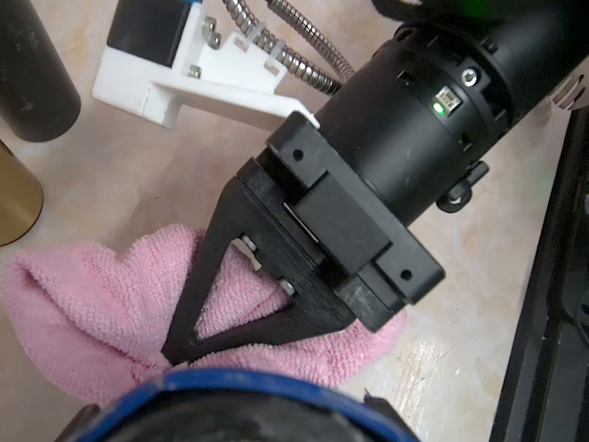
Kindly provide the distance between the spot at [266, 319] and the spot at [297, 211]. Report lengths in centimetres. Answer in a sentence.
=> The segment joining the spot at [266, 319] and the spot at [297, 211] has a length of 5.1 cm.
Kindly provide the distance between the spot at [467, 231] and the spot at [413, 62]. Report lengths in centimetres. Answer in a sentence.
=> The segment joining the spot at [467, 231] and the spot at [413, 62] has a length of 21.3 cm.
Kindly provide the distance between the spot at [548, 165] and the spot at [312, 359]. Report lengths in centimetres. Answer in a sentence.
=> The segment joining the spot at [548, 165] and the spot at [312, 359] has a length of 30.7 cm.
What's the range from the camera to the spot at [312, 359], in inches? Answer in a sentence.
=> In camera coordinates, the spot at [312, 359] has a depth of 6.1 in.
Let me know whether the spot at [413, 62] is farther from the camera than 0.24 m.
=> No
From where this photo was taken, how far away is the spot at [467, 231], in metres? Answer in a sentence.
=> The distance from the camera to the spot at [467, 231] is 0.326 m.
